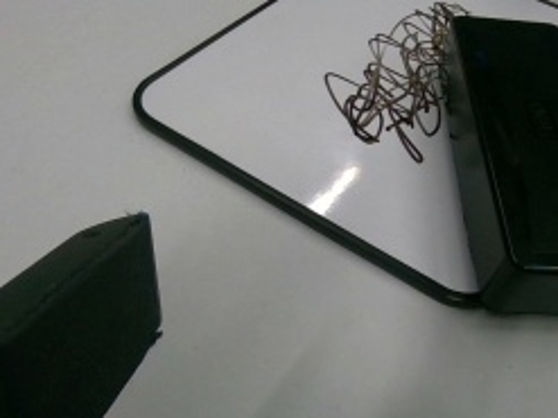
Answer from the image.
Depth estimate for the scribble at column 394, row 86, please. 8.4 inches
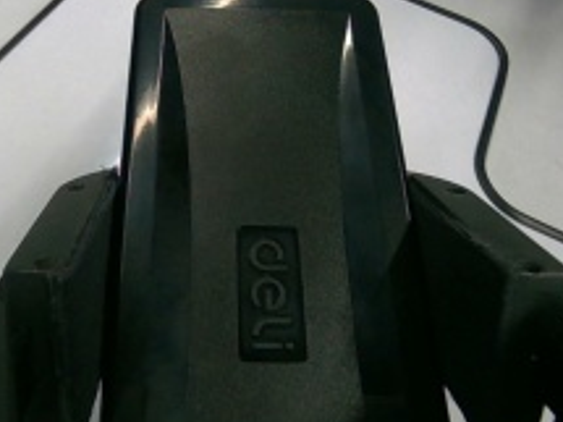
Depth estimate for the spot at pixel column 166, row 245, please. 3.0 inches
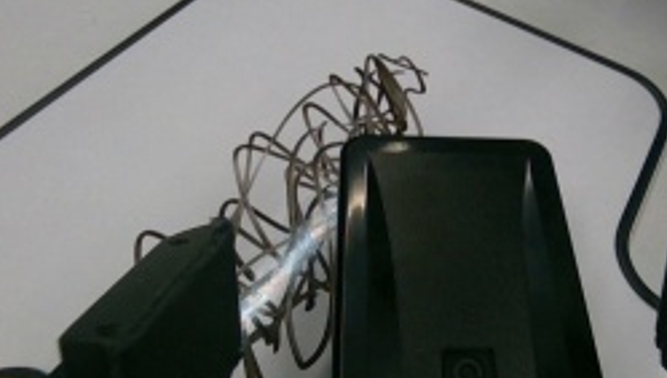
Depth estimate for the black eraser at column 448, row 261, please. 4.5 inches
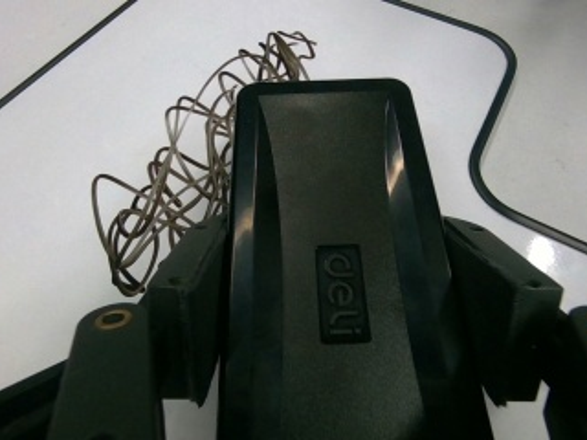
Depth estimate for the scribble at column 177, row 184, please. 5.2 inches
